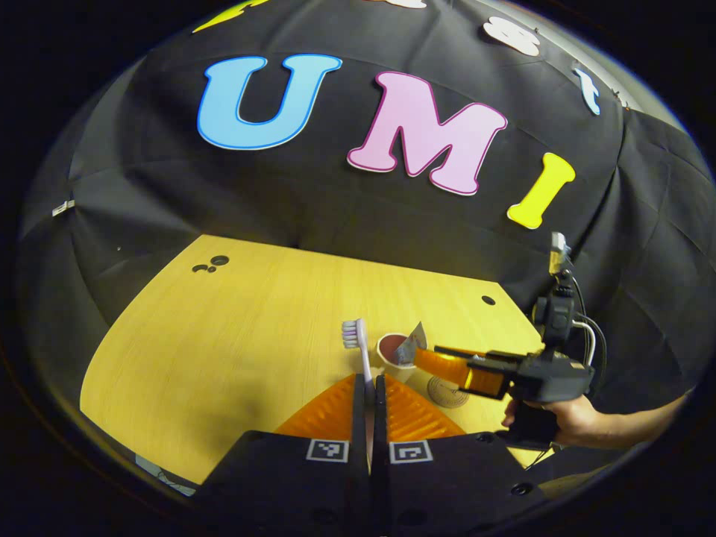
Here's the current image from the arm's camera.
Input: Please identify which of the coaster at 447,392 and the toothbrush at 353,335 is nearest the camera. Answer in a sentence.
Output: Between the coaster at 447,392 and the toothbrush at 353,335, the one closer to the camera is the toothbrush.
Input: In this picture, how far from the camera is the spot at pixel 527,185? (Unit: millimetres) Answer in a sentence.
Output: The distance between the lens and the spot at pixel 527,185 is 528 millimetres.
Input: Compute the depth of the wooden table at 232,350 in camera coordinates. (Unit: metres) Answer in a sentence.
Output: The distance between the lens and the wooden table at 232,350 is 0.366 metres.
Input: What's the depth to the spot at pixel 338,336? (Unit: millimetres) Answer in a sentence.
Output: The distance from the camera to the spot at pixel 338,336 is 464 millimetres.
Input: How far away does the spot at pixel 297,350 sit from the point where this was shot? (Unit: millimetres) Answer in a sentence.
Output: The spot at pixel 297,350 is at a depth of 408 millimetres.
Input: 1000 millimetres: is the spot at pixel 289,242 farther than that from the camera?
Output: no
